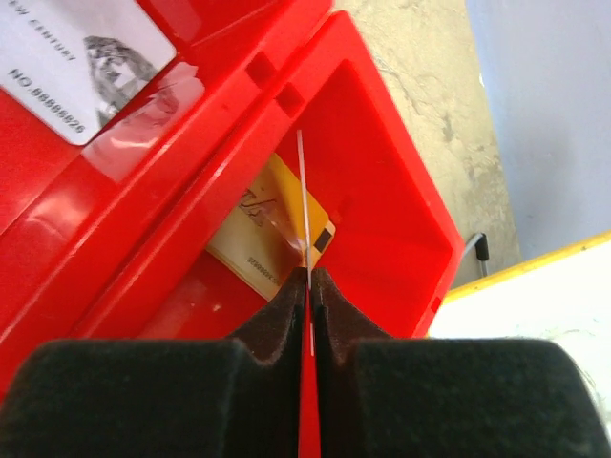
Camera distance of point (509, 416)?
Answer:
0.030 m.
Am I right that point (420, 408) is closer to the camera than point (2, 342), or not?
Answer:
Yes.
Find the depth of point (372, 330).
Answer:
0.084 m.
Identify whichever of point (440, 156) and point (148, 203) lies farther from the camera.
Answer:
Point (440, 156).
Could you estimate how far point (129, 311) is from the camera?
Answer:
0.078 m.
